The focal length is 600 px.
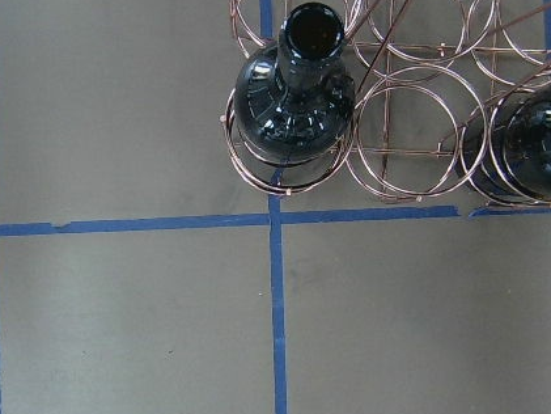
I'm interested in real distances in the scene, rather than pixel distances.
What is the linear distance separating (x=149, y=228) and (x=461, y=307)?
0.889 feet

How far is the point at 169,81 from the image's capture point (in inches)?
20.18

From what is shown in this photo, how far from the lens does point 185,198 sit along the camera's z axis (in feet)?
1.675

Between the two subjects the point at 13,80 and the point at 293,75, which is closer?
the point at 293,75

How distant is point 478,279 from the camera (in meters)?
0.515

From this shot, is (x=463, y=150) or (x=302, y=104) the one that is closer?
(x=302, y=104)

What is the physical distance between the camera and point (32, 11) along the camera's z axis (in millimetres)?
510

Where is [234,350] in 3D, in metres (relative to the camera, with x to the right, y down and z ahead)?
(-0.034, 0.122, 0.509)

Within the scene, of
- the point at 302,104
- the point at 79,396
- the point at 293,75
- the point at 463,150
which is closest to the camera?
the point at 293,75

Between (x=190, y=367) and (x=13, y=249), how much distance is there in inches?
7.14

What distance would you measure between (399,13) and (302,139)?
0.227m

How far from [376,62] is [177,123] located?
171 millimetres

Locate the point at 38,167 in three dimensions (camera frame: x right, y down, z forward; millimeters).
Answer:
(-202, -34, 508)

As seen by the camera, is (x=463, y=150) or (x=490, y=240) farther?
(x=490, y=240)

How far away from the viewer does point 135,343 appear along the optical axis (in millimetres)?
506

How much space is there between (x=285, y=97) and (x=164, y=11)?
0.240 meters

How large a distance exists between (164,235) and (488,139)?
0.870 ft

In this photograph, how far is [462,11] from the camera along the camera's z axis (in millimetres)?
512

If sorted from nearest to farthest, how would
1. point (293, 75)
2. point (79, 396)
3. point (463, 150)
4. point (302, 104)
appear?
point (293, 75), point (302, 104), point (463, 150), point (79, 396)

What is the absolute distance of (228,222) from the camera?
511 millimetres

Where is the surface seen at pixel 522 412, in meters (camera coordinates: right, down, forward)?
(0.208, 0.173, 0.513)

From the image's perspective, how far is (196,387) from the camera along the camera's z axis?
0.507 metres

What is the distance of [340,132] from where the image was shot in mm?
354
